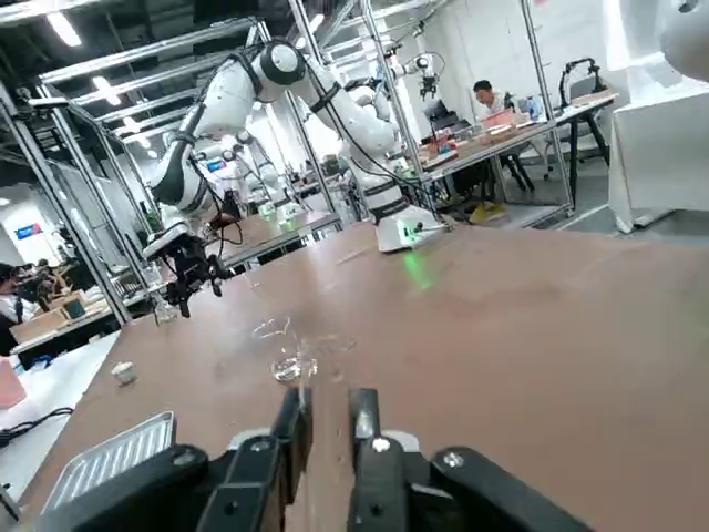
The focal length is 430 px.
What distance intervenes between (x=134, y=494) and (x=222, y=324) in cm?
124.0

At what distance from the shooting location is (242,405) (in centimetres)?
76.0

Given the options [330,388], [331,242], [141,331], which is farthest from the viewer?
[331,242]

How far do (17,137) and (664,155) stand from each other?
3.01 m

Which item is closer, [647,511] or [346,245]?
[647,511]

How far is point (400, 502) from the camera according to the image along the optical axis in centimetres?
8.0

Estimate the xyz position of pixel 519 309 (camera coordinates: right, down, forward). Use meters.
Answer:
(0.276, 0.064, 0.728)

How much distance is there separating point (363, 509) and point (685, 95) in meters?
2.79

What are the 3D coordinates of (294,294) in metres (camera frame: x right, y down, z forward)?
(-0.187, 0.067, 1.295)

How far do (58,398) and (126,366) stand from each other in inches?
11.36

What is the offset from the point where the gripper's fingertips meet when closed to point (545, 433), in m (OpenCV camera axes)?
(0.211, 0.123, 0.302)

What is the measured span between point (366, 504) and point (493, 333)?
2.131ft

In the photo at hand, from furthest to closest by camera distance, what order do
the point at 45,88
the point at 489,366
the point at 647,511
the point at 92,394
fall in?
the point at 45,88, the point at 92,394, the point at 489,366, the point at 647,511

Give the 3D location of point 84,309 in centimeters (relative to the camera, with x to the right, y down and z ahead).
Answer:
(-157.0, 21.9, 246.4)

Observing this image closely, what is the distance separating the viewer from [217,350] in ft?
3.52

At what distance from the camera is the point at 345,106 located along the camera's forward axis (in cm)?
116.1

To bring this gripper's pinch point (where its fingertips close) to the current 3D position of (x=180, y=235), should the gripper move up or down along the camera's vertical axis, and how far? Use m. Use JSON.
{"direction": "up", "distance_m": 0.128}

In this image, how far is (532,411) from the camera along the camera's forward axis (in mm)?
496

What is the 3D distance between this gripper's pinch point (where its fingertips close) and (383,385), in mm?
520

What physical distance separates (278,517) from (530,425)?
44.0 centimetres

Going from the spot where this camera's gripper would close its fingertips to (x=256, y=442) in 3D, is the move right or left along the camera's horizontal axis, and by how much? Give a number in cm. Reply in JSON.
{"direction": "left", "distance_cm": 1.7}

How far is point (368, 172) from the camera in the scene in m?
1.29

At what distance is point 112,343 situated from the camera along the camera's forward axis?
159.7 centimetres

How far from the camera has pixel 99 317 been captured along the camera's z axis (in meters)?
2.30

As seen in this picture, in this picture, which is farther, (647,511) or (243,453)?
(647,511)

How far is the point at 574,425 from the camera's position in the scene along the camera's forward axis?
1.493 ft

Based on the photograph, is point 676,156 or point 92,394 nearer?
point 92,394
